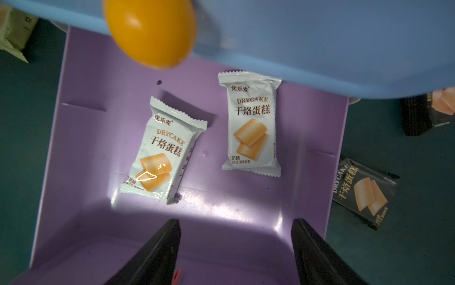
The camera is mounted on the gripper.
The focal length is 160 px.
Q: How far are the pincers' tips from the purple drawer seen at [236, 210]?
1. 4 cm 2. 7 cm
A: 2
Q: Required end-effector translation to the packet seen at [173, 131]?
1. 6 cm to the left, then 3 cm up, then 7 cm forward 2. 6 cm to the left, then 3 cm down, then 7 cm forward 3. 6 cm to the right, then 3 cm up, then 7 cm forward 4. 6 cm to the right, then 3 cm down, then 7 cm forward
A: 1
